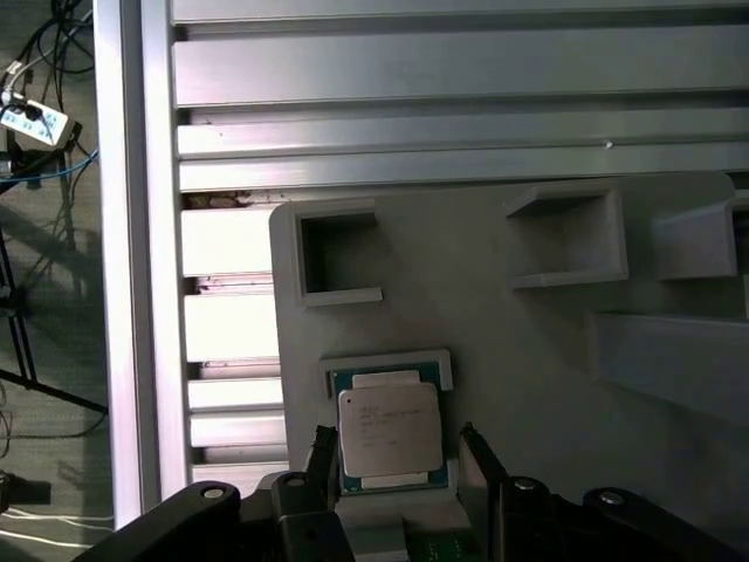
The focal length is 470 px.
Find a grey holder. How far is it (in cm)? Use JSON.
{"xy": [570, 225], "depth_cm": 20.5}
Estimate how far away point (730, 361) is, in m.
0.131
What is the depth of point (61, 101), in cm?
105.3
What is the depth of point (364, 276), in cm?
21.1
